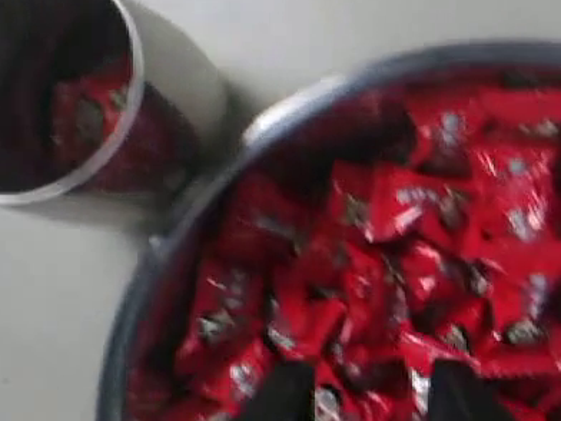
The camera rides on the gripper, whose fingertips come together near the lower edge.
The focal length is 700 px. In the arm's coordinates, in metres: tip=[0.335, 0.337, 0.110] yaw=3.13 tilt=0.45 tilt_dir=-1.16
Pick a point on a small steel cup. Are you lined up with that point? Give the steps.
Small steel cup: at (36, 29)
Going straight down, the gripper lands at: (429, 343)
Error right in the image ≈ -0.114 m
Error up in the image ≈ 0.091 m
Image right, in the arm's axes = (cos(yaw), sin(yaw)) = (cos(3.13), sin(3.13)) = (-1.000, 0.012)
Image up, in the arm's axes = (-sin(yaw), cos(yaw)) = (-0.012, -1.000)
Move = error right × image right + error up × image up = -0.114 × (-1.000, 0.012) + 0.091 × (-0.012, -1.000) = (0.113, -0.092) m
New position = tip + move = (0.335, 0.337) + (0.113, -0.092) = (0.448, 0.245) m
Length of the move = √(0.113² + (-0.092)²) = 0.146 m
Lined up (within 0.02 m)? 0.146 ≥ 0.02, so no
